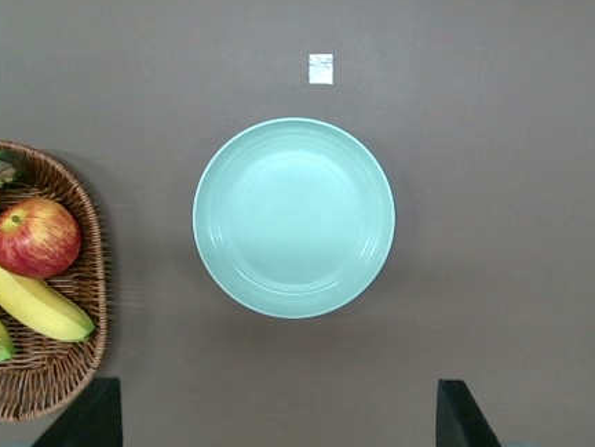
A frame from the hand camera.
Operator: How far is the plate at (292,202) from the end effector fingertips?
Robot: 15.0 inches
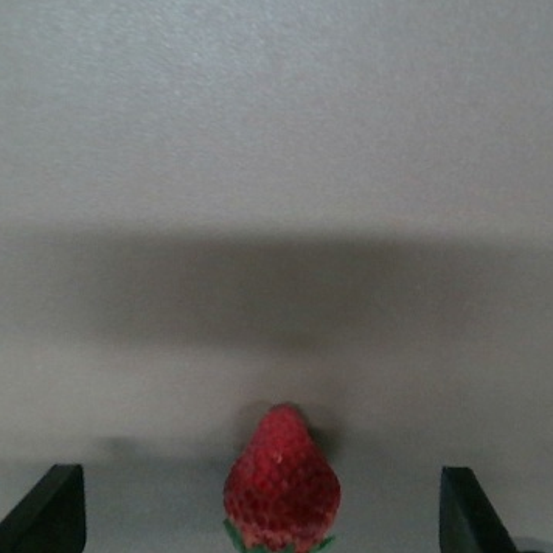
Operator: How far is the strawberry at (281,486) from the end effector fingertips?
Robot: 0.5 inches
